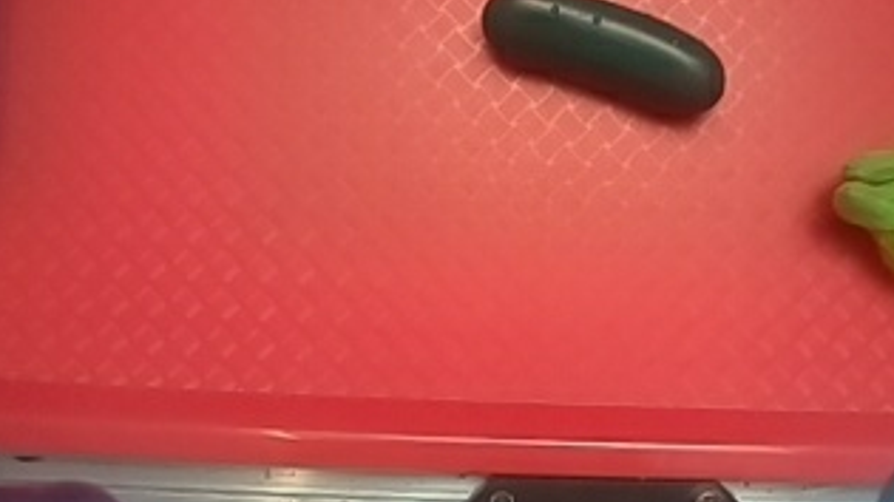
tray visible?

yep

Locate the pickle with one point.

column 605, row 49

